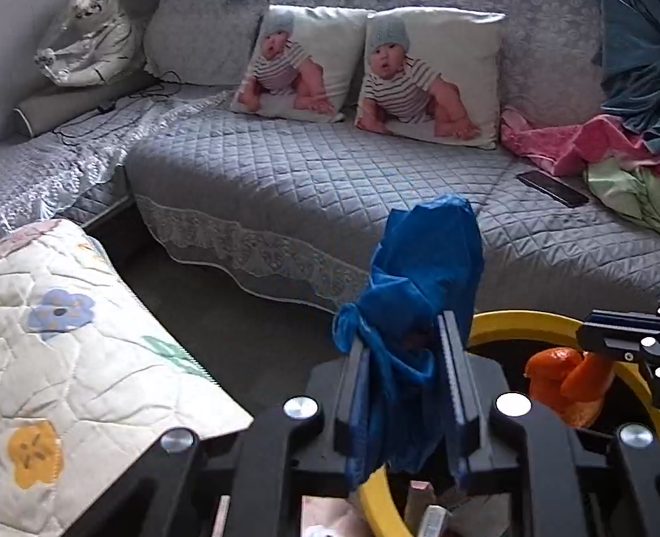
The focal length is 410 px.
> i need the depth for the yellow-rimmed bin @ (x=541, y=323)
Measured from the camera, the yellow-rimmed bin @ (x=541, y=323) is 33.5 cm away.
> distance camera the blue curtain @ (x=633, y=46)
Relative to the camera, the blue curtain @ (x=633, y=46) sits at a depth of 64.3 cm.
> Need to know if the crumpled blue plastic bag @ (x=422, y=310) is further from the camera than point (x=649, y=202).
no
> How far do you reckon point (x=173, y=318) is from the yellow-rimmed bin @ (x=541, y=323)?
The direct distance between point (x=173, y=318) and the yellow-rimmed bin @ (x=541, y=323) works out to 101.4 cm.
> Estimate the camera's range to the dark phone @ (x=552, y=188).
The depth of the dark phone @ (x=552, y=188) is 71.7 cm.
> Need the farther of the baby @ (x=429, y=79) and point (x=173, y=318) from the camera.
In this photo, of the baby @ (x=429, y=79) and point (x=173, y=318), the more distant one is point (x=173, y=318).
